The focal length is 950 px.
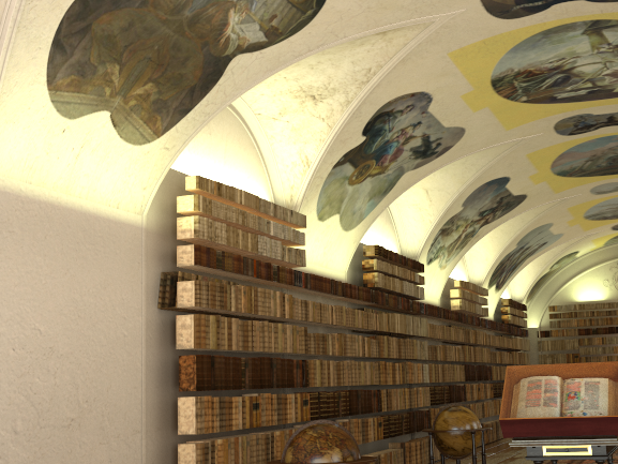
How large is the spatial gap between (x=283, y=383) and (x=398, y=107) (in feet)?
17.5

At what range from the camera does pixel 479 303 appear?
3028cm

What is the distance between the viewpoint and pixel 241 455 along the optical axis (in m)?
13.8

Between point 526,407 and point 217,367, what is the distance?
502cm

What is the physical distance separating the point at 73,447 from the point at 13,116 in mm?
3815

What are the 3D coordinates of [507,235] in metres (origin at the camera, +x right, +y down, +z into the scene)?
(6.43, 0.10, 30.44)

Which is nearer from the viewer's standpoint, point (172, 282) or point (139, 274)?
point (139, 274)

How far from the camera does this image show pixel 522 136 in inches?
835

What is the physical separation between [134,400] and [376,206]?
29.4 feet

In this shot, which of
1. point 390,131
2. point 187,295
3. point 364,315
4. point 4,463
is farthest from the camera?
point 364,315

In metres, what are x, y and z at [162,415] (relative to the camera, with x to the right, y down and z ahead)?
(-1.99, 2.50, 13.13)

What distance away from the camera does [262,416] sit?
14.5m

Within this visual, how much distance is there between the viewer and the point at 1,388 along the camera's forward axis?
1013cm

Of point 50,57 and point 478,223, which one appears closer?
point 50,57

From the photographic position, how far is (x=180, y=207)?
43.7 feet

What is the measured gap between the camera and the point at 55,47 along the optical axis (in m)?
10.3

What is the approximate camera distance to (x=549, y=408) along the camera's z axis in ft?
31.4

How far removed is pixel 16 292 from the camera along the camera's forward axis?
10468 mm

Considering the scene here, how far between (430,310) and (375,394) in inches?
201

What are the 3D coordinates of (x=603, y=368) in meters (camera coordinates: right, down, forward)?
(3.10, 1.43, 9.81)

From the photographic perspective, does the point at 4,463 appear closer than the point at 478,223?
Yes

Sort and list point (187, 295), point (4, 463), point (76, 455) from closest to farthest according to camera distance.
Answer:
point (4, 463)
point (76, 455)
point (187, 295)

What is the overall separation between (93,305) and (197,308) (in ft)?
6.25
